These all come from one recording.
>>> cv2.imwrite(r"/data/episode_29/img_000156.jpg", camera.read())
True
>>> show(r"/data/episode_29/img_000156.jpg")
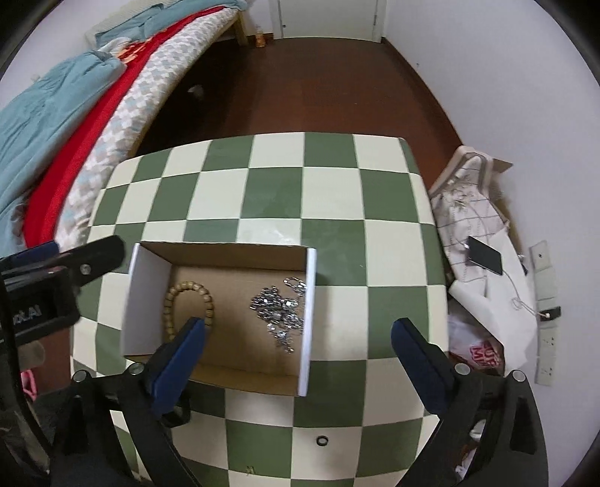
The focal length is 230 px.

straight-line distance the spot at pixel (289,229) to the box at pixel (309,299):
4.6 inches.
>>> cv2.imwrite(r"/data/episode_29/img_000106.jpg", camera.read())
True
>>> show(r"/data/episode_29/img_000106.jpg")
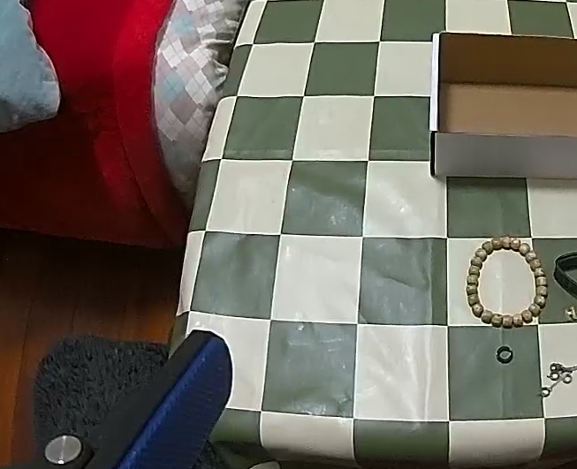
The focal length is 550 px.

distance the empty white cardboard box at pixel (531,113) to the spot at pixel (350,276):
9.7 inches.
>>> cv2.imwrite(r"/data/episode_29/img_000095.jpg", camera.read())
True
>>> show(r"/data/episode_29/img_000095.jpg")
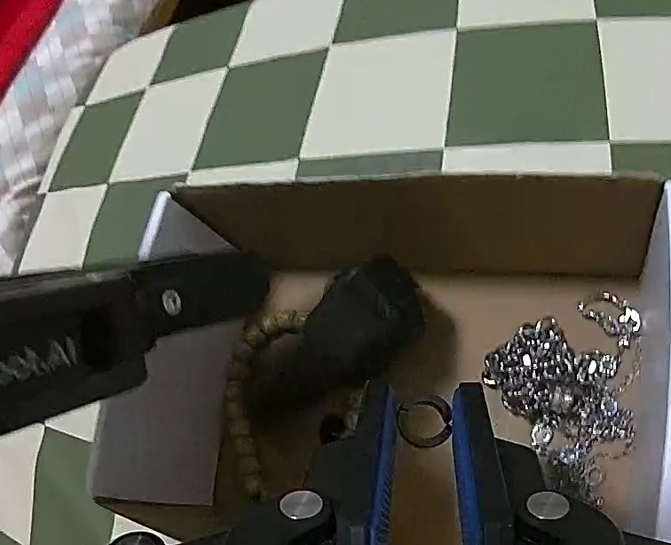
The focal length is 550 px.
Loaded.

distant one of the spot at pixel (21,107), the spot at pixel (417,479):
The spot at pixel (21,107).
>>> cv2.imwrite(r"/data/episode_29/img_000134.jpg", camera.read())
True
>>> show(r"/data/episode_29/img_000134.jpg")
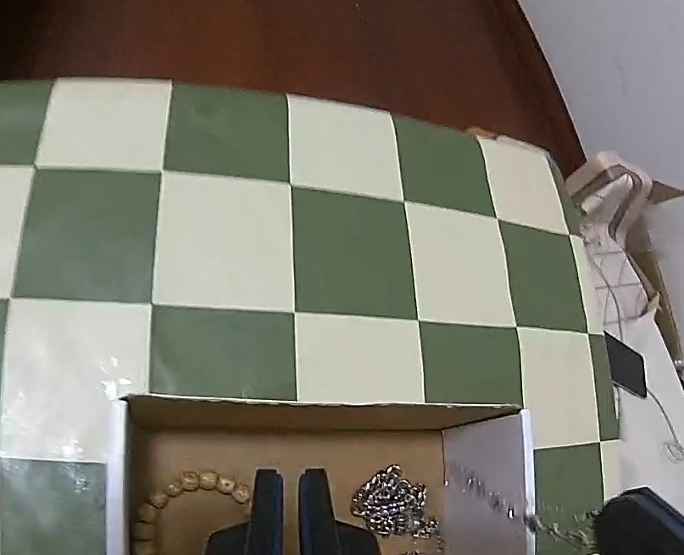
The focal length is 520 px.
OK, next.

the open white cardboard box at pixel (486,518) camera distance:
9.2 inches.
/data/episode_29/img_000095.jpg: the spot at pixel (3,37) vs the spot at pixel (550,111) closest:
The spot at pixel (550,111).
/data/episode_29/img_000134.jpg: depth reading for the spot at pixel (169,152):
11.3 inches.
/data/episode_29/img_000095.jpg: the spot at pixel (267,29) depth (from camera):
13.2 inches.
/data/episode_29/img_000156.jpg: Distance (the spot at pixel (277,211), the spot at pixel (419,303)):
7.9 inches.
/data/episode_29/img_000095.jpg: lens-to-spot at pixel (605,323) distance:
7.2 inches.
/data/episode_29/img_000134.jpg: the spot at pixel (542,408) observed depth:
12.6 inches.
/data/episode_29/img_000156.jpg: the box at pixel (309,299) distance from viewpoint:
6.8 inches.
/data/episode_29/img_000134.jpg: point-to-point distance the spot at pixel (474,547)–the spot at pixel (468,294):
6.1 inches.
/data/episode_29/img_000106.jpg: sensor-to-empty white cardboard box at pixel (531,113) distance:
19.4 inches.
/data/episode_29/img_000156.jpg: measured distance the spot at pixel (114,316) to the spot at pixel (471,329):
31.5 inches.
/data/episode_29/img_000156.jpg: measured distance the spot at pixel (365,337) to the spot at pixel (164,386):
8.1 inches.
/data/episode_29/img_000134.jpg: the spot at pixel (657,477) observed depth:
23.5 inches.
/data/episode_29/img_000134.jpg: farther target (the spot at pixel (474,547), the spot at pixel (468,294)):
The spot at pixel (468,294).
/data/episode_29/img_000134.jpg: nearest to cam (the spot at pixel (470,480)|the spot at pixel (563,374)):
The spot at pixel (470,480).
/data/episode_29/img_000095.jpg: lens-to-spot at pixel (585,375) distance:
7.0 inches.
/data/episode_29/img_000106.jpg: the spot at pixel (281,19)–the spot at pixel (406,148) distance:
9.7 inches.
